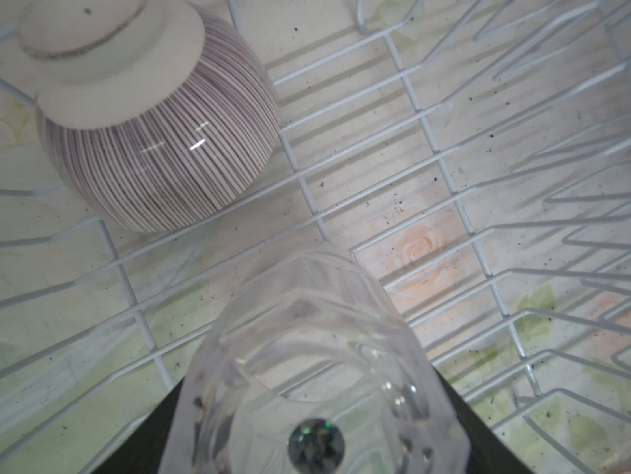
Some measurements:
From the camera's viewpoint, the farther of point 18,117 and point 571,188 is point 571,188.
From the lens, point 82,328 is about 6in away.
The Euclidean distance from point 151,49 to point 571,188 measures 10in.
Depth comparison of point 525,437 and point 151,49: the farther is point 525,437.
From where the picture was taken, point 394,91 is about 7in away.
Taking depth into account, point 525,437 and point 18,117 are 15in apart.
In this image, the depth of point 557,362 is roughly 8in.
